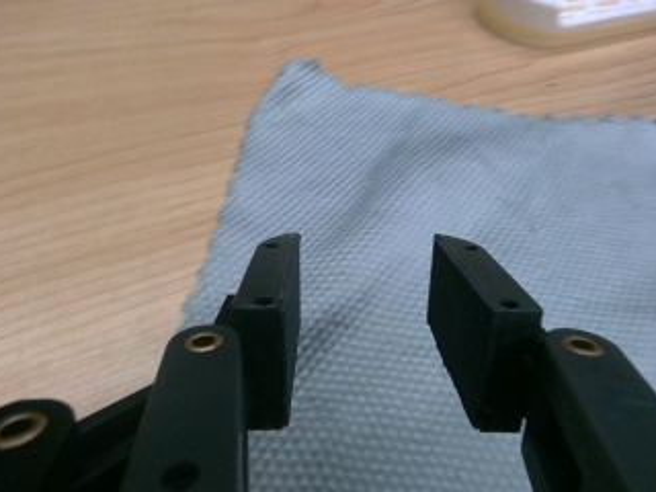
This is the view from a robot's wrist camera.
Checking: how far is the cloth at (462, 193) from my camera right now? 18.3 centimeters
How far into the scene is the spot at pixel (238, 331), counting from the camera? 7.3 centimeters
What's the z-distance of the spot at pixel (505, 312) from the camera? 7.1 centimeters
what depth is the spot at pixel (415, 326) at 14.3 centimeters
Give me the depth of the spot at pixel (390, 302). 14.7 centimeters
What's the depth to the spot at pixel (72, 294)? 14.4 centimeters
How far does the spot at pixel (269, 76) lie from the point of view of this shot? 22.5 centimeters
